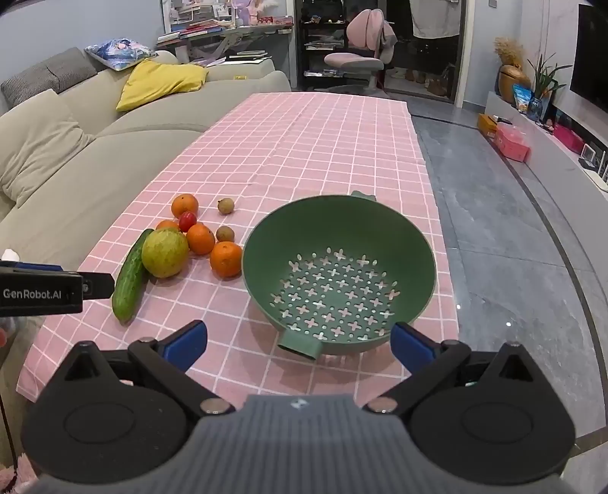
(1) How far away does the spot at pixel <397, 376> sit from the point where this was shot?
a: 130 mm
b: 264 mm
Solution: b
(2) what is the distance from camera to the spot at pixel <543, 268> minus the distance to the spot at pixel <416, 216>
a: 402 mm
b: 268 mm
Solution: a
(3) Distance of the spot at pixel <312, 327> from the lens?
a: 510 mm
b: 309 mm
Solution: b
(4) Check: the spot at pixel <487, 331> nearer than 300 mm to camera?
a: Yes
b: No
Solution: b
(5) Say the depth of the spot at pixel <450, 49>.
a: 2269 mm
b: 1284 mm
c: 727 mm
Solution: a
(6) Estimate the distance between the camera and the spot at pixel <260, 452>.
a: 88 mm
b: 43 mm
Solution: b
